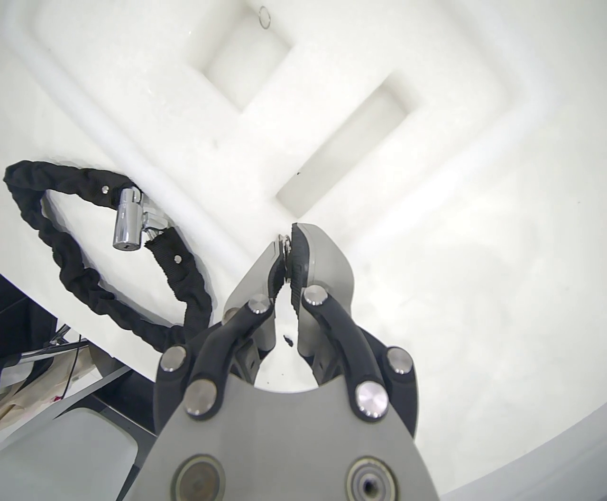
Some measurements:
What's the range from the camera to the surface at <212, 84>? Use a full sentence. Looking through the camera, the surface at <212, 84> is about 13.9 cm away.
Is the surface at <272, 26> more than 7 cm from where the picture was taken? yes
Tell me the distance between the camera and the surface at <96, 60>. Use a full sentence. The estimated depth of the surface at <96, 60> from the camera is 14.1 cm.
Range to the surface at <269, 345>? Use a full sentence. Measured from the camera, the surface at <269, 345> is 8.9 cm away.
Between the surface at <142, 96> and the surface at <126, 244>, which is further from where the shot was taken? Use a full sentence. Of the surface at <126, 244> and the surface at <142, 96>, the one sitting further away is the surface at <126, 244>.
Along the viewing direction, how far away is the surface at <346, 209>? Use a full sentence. Seen from the camera, the surface at <346, 209> lies at a depth of 15.0 cm.
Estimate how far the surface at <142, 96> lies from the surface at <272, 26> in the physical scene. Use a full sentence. Measured in 3D, the distance from the surface at <272, 26> to the surface at <142, 96> is 9.6 cm.
